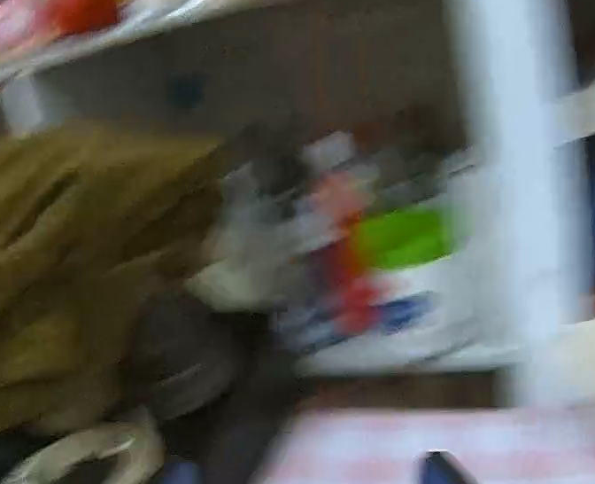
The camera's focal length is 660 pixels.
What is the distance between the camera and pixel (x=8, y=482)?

About 35.6 centimetres from the camera.

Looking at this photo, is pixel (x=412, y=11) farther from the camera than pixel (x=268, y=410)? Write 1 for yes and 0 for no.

1

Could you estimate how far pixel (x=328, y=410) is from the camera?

48.0 centimetres from the camera.

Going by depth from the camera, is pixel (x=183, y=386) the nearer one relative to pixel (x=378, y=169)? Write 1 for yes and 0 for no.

1

